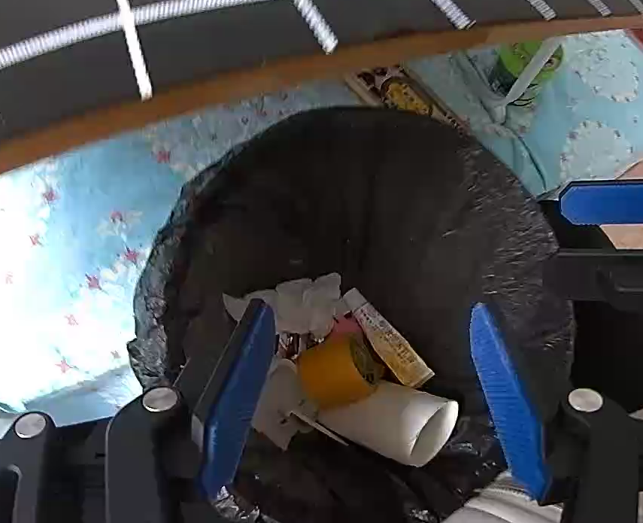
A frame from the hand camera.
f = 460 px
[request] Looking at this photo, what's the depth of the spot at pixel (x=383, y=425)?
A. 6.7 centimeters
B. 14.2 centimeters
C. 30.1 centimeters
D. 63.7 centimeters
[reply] C
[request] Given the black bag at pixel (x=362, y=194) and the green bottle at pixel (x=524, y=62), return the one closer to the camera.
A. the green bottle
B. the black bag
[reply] B
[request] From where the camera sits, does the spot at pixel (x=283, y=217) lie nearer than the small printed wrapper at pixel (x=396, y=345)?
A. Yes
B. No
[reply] A
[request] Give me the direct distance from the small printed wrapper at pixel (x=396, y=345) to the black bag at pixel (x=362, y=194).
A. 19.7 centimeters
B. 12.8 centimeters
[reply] B
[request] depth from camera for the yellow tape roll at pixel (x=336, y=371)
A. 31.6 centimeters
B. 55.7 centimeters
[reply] A
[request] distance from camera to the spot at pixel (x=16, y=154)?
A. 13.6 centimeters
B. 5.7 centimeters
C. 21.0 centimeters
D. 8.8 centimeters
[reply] D
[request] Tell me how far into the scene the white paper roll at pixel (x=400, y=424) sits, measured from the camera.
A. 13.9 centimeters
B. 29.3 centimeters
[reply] B
